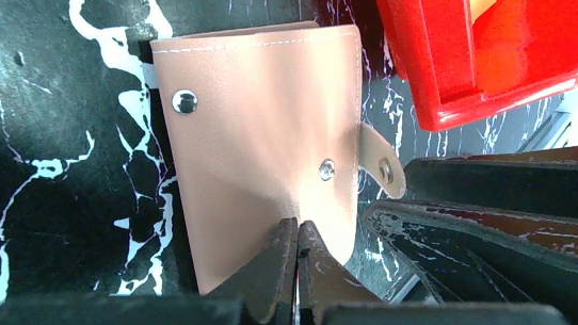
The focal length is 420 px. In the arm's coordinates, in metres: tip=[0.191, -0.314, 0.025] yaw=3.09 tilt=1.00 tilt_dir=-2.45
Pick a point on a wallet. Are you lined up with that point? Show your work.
Wallet: at (272, 143)
Going straight down, the gripper lands at: (262, 218)
Error right in the image ≈ -0.010 m (measured parallel to the ground, though from here the point appears right of the landing spot)
Error up in the image ≈ 0.033 m
Image right, in the arm's axes = (cos(yaw), sin(yaw)) = (cos(3.09), sin(3.09)) = (-0.999, 0.052)
Image up, in the arm's axes = (-sin(yaw), cos(yaw)) = (-0.052, -0.999)
Move = error right × image right + error up × image up = -0.010 × (-0.999, 0.052) + 0.033 × (-0.052, -0.999) = (0.008, -0.033) m
New position = tip + move = (0.191, -0.314) + (0.008, -0.033) = (0.199, -0.347) m
Length of the move = √(0.008² + (-0.033)²) = 0.034 m
Lined up (within 0.02 m)? 0.034 ≥ 0.02, so no
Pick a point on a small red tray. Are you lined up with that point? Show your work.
Small red tray: at (526, 52)
Going straight down, the gripper lands at: (262, 218)
Error right in the image ≈ 0.113 m
Error up in the image ≈ 0.066 m
Image right, in the arm's axes = (cos(yaw), sin(yaw)) = (cos(3.09), sin(3.09)) = (-0.999, 0.052)
Image up, in the arm's axes = (-sin(yaw), cos(yaw)) = (-0.052, -0.999)
Move = error right × image right + error up × image up = 0.113 × (-0.999, 0.052) + 0.066 × (-0.052, -0.999) = (-0.116, -0.060) m
New position = tip + move = (0.191, -0.314) + (-0.116, -0.060) = (0.075, -0.374) m
Length of the move = √((-0.116)² + (-0.060)²) = 0.131 m
Lined up (within 0.02 m)? 0.131 ≥ 0.02, so no
